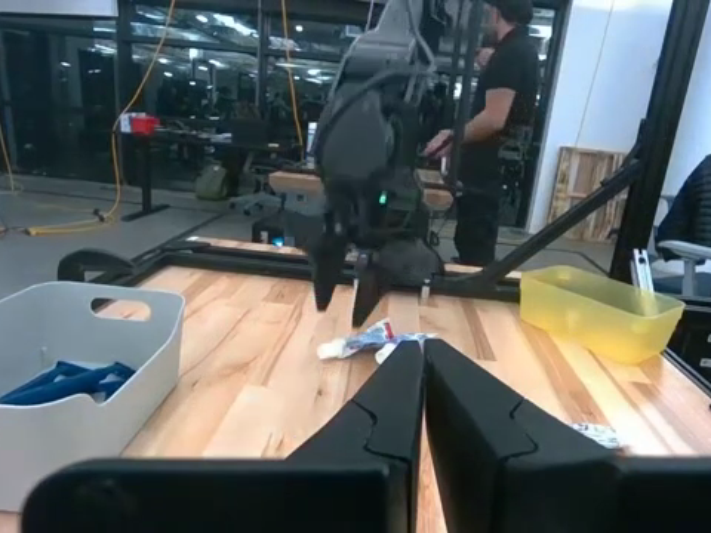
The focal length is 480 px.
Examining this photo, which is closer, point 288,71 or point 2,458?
point 2,458

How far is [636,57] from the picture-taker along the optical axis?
142.34 inches

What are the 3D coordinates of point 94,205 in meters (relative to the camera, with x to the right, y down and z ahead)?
(-2.194, -0.516, 4.154)

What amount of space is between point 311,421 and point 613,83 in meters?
4.200

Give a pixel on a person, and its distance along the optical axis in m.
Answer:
[507,89], 1.688 m

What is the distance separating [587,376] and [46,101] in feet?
15.934

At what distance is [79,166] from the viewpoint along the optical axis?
14.212 feet

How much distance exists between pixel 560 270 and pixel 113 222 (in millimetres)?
3736

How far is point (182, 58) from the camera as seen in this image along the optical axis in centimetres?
399.1

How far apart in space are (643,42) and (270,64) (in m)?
2.936

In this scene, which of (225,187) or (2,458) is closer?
(2,458)

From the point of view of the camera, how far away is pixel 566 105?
3775mm

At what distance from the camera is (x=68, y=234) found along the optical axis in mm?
3436

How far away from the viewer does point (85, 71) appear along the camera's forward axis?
4068 mm

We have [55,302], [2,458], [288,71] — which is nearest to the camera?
[2,458]

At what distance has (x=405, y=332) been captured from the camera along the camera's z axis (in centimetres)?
60.9

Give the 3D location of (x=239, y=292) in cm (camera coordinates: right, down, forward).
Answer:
(-16.7, 3.8, 70.7)

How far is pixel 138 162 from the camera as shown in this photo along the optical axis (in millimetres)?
4183
